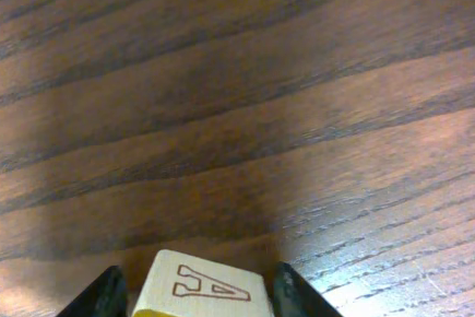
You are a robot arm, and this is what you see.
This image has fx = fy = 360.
Operator: What is the distance that the fingertips are from the pale yellow block located at (203, 310)?
Robot: 1.9 cm
